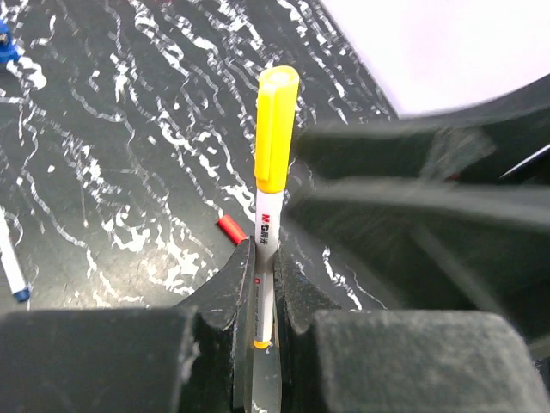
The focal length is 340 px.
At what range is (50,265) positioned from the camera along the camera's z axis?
10.99 inches

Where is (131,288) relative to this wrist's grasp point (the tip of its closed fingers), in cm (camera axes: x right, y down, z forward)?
(-12.2, 5.3, 15.4)

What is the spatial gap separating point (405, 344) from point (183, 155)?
0.37m

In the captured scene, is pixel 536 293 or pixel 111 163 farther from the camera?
pixel 111 163

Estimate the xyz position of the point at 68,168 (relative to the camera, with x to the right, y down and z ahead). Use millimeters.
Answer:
(-189, -38, 315)

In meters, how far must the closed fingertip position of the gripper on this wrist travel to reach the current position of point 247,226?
0.24

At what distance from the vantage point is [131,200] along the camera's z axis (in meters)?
0.33

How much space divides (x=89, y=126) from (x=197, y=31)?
0.717 ft

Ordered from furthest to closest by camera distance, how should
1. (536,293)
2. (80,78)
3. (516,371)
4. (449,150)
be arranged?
(80,78), (449,150), (536,293), (516,371)

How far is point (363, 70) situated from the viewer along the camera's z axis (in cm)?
63.1

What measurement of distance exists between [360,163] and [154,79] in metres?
0.34

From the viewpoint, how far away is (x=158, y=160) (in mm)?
363

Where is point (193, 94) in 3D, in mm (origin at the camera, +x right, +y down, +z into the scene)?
(-94, -142, 419)

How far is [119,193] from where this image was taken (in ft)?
1.08

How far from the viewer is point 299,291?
92mm

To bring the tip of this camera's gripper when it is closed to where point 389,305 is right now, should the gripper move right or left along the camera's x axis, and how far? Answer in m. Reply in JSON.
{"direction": "right", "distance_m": 0.042}

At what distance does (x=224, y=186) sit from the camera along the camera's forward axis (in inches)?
15.36

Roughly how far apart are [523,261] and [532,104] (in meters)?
0.06

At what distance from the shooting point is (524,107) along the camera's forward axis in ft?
0.39

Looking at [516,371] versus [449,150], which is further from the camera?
[449,150]

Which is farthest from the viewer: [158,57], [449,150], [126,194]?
[158,57]

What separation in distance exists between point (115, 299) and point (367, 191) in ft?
0.89

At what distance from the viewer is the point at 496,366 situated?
0.03 metres

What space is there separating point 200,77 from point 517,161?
38.8 centimetres

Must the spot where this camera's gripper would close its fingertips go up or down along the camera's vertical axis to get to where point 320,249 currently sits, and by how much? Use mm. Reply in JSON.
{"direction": "down", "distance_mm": 33}

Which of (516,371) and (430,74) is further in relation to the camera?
(430,74)

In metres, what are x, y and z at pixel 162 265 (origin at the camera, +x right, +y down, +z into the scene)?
(-0.102, 0.054, 0.324)
